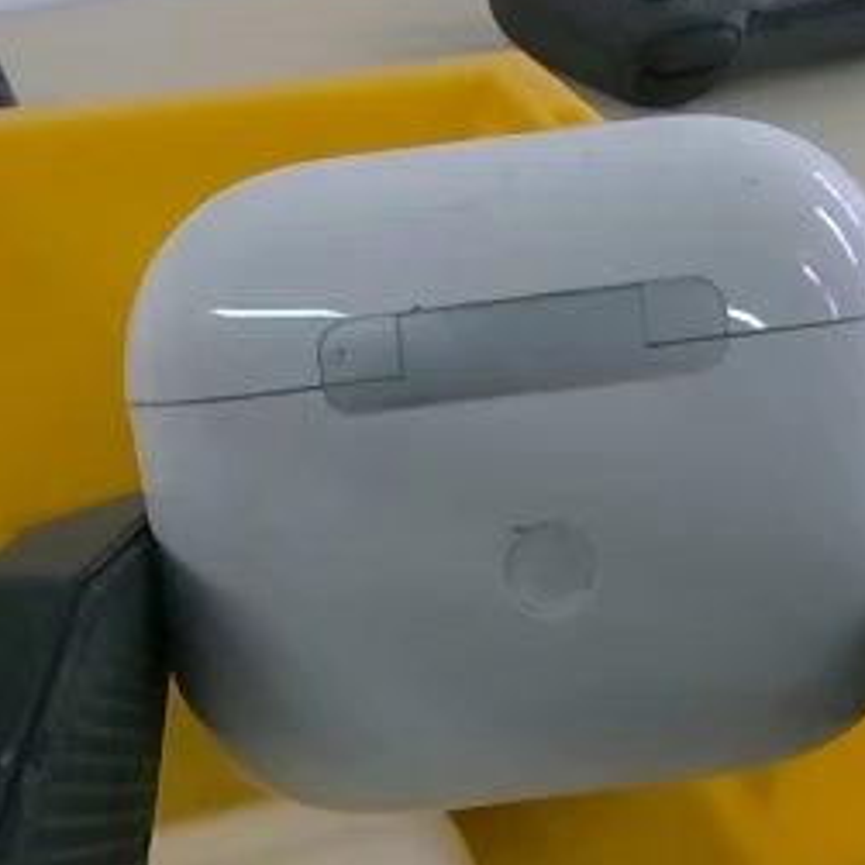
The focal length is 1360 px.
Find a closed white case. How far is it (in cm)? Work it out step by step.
Pixel: (525, 449)
Endpoints: (491, 138), (576, 791)
Apparent size = sqrt((576 - 491)^2 + (791 - 138)^2) = 659 px
Real size: about 4.4 cm
Depth = focal length * real size / apparent size = 1360 * 4.4 / 659 = 9.1 cm
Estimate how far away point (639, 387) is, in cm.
8.6
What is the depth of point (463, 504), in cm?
8.8
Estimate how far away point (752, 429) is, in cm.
8.7
